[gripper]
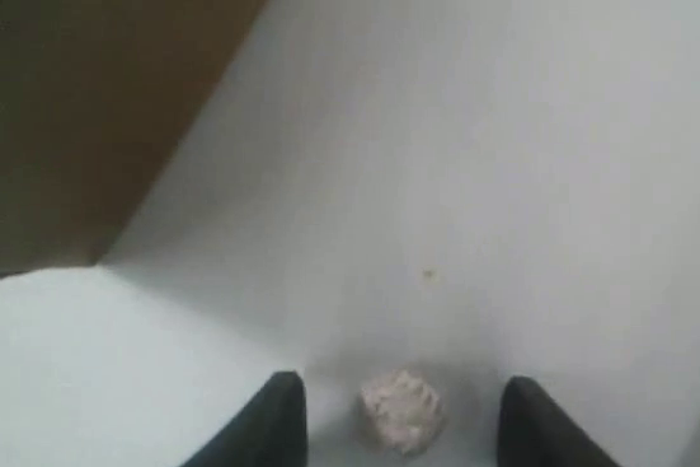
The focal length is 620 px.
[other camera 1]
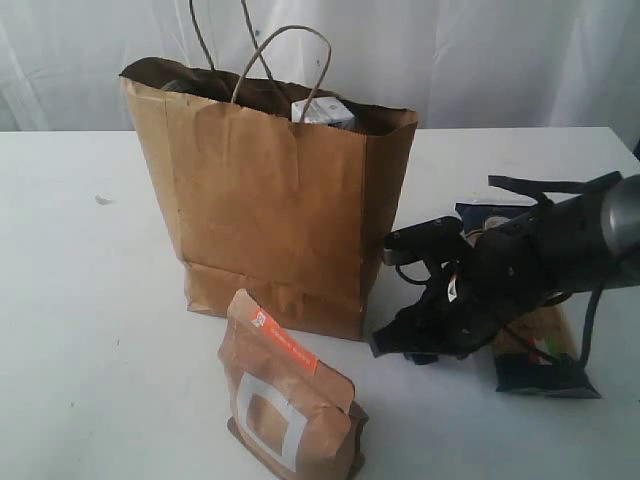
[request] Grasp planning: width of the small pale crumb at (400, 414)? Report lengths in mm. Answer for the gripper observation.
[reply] 17 millimetres.
